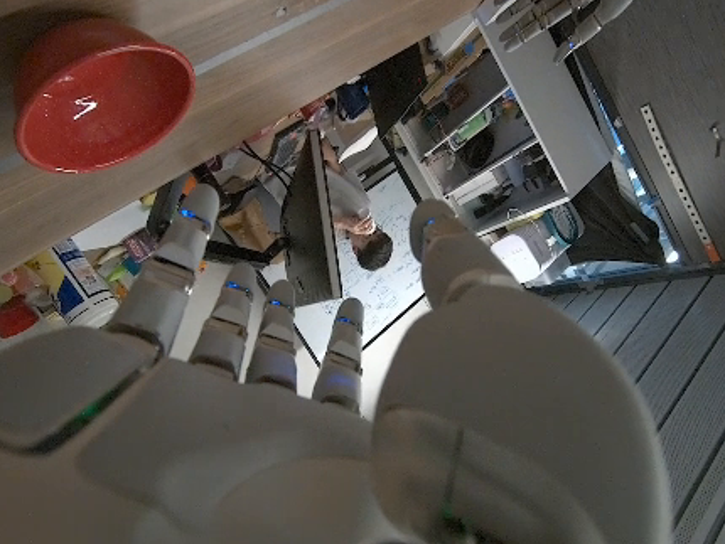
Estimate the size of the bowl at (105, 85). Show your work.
True span ≈ 14.0 cm
Edges: (103, 19), (103, 167)
Apparent span = 167 - 19 = 148 px
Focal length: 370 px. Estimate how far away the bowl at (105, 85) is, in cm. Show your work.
Depth = focal length · true span / apparent span = 370 · 14.0 / 148 = 35.0 cm
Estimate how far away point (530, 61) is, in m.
1.933
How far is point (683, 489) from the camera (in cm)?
125.6
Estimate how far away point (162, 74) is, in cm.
36.4
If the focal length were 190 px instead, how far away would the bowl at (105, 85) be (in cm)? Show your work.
Depth = focal length · true span / apparent span = 190 · 14.0 / 148 = 18.0 cm
